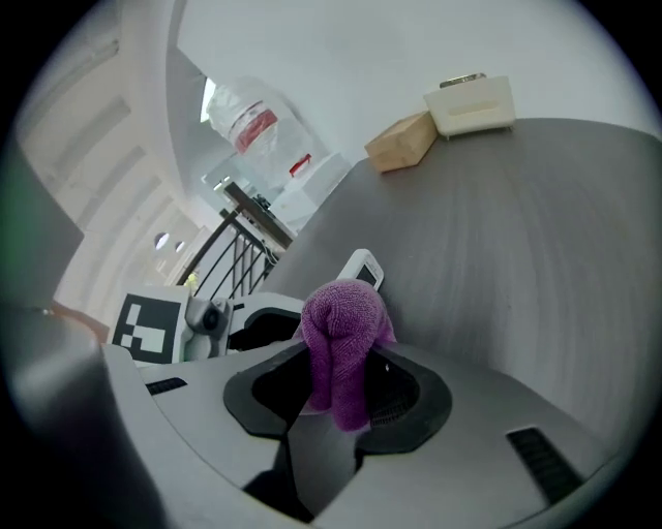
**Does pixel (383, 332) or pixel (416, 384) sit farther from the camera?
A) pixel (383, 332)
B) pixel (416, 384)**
A

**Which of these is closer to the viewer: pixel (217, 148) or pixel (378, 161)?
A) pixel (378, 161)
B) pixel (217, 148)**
A

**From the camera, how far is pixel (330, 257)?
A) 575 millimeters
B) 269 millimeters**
B

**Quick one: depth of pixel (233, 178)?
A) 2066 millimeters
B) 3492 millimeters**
B

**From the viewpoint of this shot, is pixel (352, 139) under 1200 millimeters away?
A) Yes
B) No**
A

